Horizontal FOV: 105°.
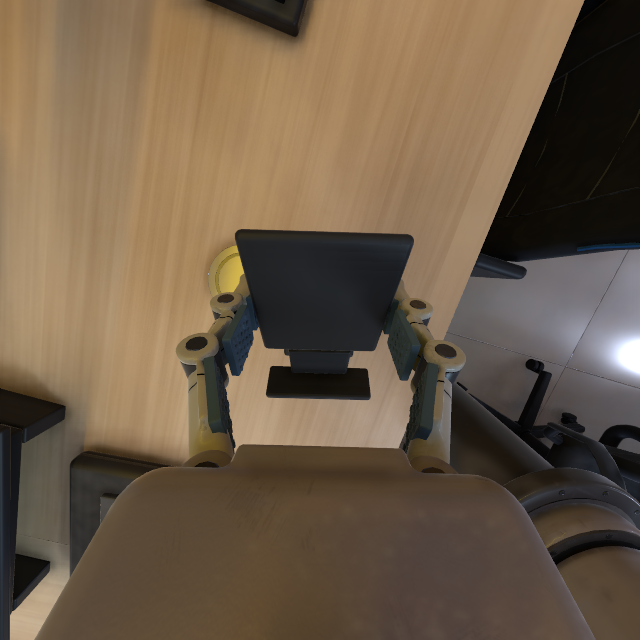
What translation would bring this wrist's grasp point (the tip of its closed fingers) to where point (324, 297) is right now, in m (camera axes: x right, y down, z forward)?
(0.001, -0.001, -0.024)

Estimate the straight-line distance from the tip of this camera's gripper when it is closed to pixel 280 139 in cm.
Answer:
23.5

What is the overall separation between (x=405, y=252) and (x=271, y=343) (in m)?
0.090

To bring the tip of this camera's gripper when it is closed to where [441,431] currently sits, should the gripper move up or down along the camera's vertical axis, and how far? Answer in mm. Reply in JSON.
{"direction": "down", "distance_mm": 43}

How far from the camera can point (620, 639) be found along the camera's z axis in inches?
6.32

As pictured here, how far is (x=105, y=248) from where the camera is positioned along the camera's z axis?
29.7 centimetres

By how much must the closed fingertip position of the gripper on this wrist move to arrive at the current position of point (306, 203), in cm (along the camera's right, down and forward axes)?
(-1.7, -12.6, 14.5)

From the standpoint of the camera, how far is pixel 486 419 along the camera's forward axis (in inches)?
14.07

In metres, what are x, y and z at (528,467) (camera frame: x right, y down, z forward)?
(0.232, 0.164, 0.272)

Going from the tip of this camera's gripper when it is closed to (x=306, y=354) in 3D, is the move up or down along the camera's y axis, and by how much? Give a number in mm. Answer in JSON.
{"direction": "down", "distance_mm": 32}

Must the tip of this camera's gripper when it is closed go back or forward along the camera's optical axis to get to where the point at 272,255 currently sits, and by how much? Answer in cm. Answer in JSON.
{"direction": "back", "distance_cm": 4.1}

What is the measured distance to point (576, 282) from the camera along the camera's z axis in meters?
1.070

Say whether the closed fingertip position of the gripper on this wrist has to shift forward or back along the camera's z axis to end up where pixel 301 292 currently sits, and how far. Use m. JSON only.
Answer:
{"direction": "back", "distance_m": 0.026}

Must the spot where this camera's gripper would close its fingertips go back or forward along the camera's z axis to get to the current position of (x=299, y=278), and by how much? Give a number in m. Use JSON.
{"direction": "back", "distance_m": 0.032}

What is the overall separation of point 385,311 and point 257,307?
64mm

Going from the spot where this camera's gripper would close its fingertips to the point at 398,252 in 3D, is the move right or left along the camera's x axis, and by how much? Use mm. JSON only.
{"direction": "right", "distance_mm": 30}

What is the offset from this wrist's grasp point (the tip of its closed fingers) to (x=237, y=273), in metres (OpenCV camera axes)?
(-0.100, -0.046, 0.156)

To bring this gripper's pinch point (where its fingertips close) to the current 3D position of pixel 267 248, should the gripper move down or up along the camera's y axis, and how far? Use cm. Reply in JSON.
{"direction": "up", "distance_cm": 1.8}

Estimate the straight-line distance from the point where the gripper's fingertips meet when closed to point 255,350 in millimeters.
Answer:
209

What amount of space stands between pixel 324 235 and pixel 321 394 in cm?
11.0
